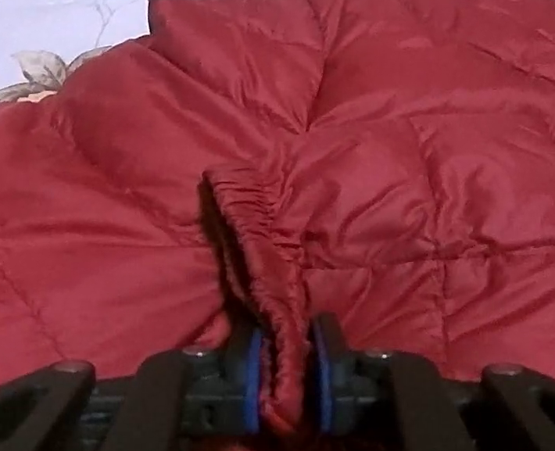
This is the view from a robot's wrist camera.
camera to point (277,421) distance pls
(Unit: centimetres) Estimated at 11.9 centimetres.
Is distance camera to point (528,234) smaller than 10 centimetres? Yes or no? no
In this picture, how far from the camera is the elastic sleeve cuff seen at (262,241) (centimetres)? About 15.8 centimetres.
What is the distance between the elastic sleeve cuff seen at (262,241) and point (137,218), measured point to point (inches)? I get 1.5 inches.
